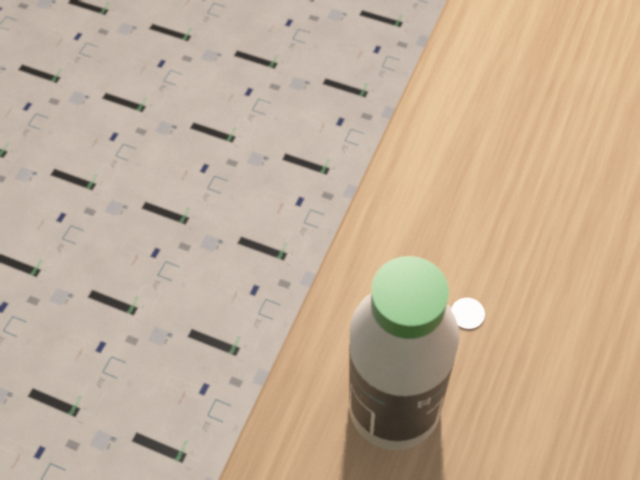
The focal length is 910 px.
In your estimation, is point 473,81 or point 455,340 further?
point 473,81

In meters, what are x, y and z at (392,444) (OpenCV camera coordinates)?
(0.036, 0.101, 0.449)

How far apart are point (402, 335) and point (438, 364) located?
30mm

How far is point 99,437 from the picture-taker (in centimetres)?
118.0

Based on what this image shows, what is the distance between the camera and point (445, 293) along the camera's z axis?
1.151 ft

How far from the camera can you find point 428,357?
0.368 metres

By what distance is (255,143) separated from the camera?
140.4cm

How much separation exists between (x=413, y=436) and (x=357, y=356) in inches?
3.19

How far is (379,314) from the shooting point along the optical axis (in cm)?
35.1

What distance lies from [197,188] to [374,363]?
1020mm

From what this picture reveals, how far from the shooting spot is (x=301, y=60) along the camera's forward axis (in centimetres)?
148.3

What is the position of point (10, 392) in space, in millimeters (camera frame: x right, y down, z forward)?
(-414, 204, 1213)

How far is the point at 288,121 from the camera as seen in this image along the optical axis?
1.423 meters

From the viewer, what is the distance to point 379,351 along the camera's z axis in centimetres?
36.9

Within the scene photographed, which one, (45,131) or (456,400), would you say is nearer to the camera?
(456,400)

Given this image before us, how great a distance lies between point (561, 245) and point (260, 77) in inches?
40.10

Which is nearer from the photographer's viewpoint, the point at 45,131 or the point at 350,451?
the point at 350,451
